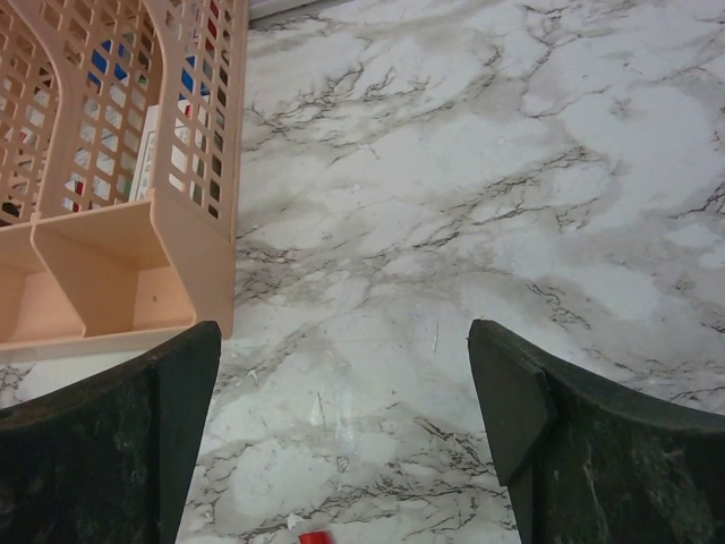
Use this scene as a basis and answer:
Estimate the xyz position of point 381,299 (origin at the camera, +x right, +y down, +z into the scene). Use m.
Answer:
(0.011, 0.016, 0.287)

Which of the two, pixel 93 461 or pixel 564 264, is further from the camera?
pixel 564 264

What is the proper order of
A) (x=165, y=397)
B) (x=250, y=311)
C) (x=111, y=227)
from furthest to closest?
(x=250, y=311)
(x=111, y=227)
(x=165, y=397)

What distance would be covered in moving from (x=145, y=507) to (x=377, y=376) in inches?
7.27

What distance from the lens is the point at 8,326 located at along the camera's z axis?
316 millimetres

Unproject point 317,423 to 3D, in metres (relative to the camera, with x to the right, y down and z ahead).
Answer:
(-0.029, 0.091, 0.272)

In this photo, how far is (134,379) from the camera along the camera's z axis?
94mm

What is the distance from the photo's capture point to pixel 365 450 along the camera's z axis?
0.853 feet

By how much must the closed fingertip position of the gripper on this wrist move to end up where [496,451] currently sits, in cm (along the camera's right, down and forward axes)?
(4.3, 3.0, -2.8)

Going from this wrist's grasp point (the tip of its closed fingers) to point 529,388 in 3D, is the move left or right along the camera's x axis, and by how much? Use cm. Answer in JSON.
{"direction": "right", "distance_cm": 4.3}

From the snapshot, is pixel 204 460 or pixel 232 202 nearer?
pixel 204 460

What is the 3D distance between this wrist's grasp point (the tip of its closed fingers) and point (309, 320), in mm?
149

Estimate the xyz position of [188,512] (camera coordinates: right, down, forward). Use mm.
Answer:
(-109, 148, 274)

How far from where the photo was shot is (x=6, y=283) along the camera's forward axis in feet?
1.04

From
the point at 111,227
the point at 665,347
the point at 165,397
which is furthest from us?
the point at 111,227

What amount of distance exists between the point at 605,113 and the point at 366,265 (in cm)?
18.5

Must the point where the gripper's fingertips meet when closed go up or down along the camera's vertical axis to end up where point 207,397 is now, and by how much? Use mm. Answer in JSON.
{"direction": "down", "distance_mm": 19}

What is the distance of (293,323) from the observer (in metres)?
0.30

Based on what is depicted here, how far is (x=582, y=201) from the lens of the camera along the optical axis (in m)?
0.27

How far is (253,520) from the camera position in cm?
26.3

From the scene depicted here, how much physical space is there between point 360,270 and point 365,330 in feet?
0.13

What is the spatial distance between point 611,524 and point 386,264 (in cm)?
22.9

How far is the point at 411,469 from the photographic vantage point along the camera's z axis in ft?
0.82

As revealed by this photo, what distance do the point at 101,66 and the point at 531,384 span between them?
0.40 metres

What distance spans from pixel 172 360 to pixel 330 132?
10.36 inches

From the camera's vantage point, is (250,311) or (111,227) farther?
(250,311)

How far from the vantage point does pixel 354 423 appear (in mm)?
267
